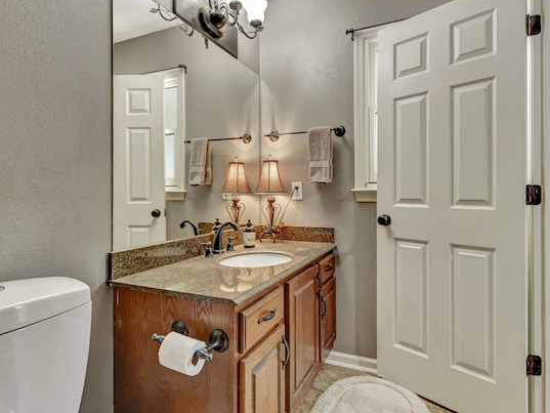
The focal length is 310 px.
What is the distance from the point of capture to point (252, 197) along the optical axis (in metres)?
2.30

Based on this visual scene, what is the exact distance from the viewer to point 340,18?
2073mm

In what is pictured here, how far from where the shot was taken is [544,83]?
4.47ft

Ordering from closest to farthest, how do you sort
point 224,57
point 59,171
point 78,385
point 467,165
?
point 78,385
point 59,171
point 467,165
point 224,57

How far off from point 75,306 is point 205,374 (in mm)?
468

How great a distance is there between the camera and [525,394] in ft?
4.64

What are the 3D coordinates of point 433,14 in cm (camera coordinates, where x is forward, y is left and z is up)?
(163, -85, 102)

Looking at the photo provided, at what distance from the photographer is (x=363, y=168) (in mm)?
2040

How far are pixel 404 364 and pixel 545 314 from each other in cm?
76

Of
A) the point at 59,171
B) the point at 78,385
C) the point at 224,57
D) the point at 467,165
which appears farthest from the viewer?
the point at 224,57

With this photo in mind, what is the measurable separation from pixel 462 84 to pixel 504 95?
0.20 m

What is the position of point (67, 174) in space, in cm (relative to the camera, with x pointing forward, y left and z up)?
(104, 70, 11)

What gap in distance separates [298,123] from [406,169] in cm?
83

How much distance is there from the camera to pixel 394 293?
1825mm

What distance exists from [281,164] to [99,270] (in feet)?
4.71

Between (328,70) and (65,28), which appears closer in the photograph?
(65,28)

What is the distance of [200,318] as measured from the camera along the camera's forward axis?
1049mm

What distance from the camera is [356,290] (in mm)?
2065

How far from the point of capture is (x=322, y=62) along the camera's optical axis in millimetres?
2137

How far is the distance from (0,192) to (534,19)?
2.16 metres

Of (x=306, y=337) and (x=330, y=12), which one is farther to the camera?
(x=330, y=12)

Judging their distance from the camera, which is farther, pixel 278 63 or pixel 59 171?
pixel 278 63

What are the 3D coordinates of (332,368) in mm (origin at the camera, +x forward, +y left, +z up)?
(2060, -387, -1087)
